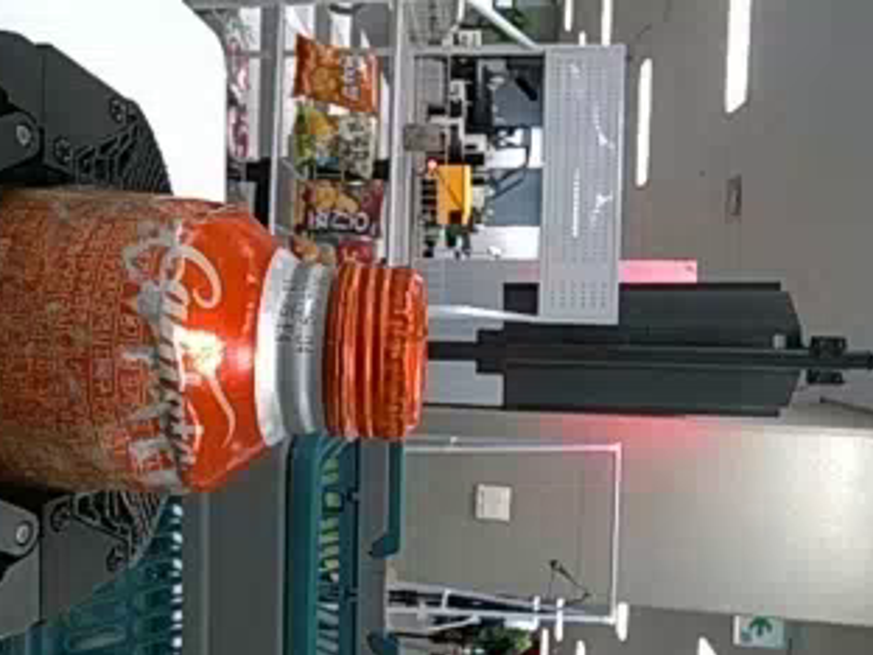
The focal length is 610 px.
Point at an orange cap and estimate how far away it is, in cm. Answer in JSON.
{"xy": [376, 334], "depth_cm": 13.4}
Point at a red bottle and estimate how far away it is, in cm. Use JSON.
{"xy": [124, 342], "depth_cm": 11.8}
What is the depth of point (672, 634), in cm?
463.9
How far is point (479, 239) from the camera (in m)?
8.426
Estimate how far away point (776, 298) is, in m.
1.518
